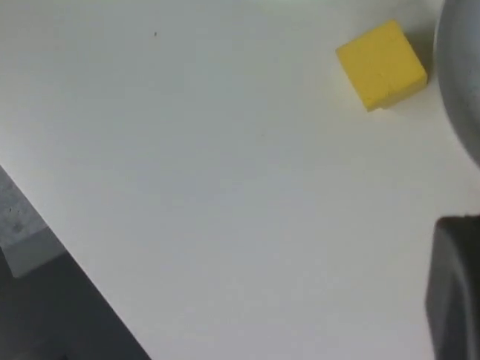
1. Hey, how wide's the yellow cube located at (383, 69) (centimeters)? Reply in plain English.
A grasp on the yellow cube located at (383, 69) requires a jaw opening of about 3.5 cm.
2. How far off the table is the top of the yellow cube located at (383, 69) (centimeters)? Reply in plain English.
Measured up from the table, the highest point of the yellow cube located at (383, 69) is at 3.6 cm.
